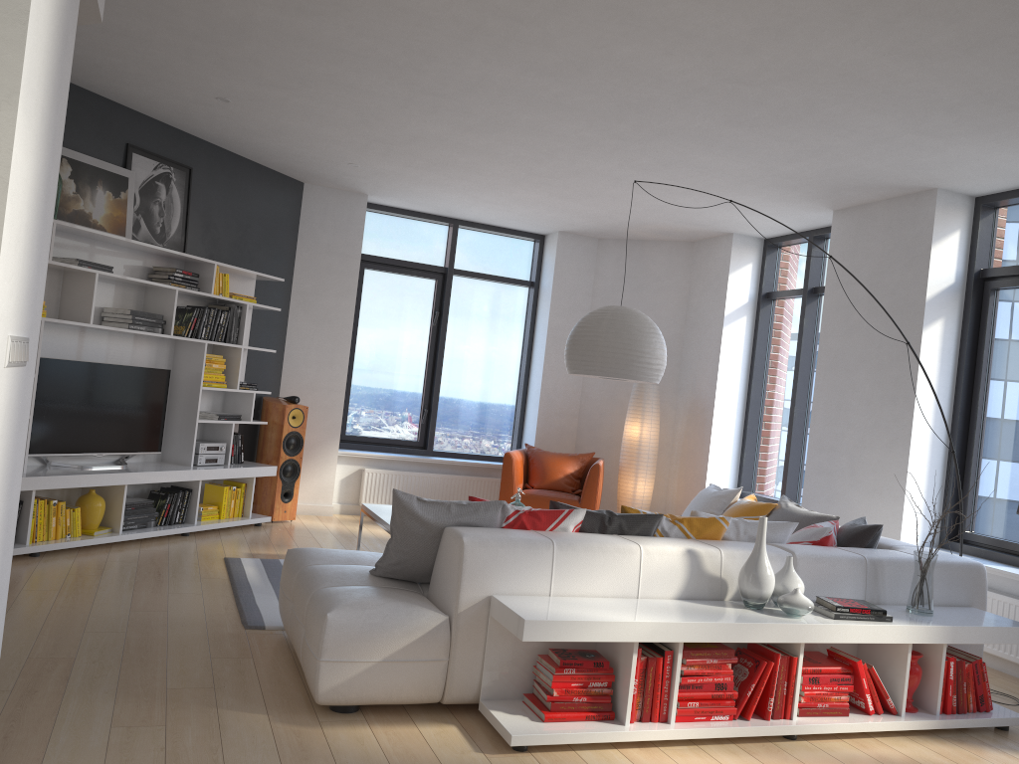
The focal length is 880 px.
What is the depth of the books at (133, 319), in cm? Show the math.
Endpoints: (101, 314), (164, 324)
Actual size ~ 45.1 cm
Size in pixels = sqrt((164 - 101)**2 + (324 - 314)**2) = 64 px
Distance = focal length * actual size / size in pixels = 880 * 45.1 / 64 = 620.1 cm
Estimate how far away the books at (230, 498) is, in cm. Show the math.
Endpoints: (231, 484), (228, 518)
Actual size ~ 26.9 cm
Size in pixels = sqrt((231 - 228)**2 + (518 - 484)**2) = 34 px
Distance = focal length * actual size / size in pixels = 880 * 26.9 / 34 = 696.2 cm
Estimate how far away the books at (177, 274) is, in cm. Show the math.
Endpoints: (153, 270), (198, 280)
Actual size ~ 34.3 cm
Size in pixels = sqrt((198 - 153)**2 + (280 - 270)**2) = 46 px
Distance = focal length * actual size / size in pixels = 880 * 34.3 / 46 = 656.2 cm
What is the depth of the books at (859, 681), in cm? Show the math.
Endpoints: (841, 650), (870, 715)
Actual size ~ 31.7 cm
Size in pixels = sqrt((870 - 841)**2 + (715 - 650)**2) = 71 px
Distance = focal length * actual size / size in pixels = 880 * 31.7 / 71 = 392.9 cm
